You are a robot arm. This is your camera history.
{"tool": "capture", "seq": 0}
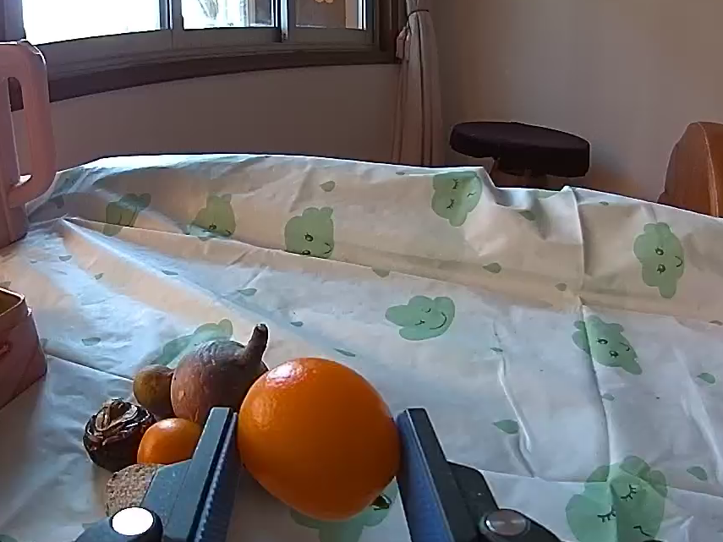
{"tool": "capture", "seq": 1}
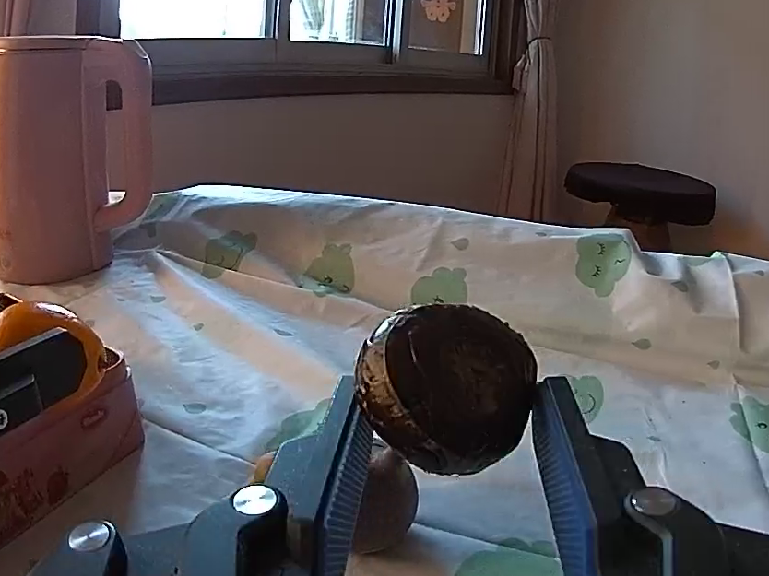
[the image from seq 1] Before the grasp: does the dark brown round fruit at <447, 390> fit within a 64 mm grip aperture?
yes
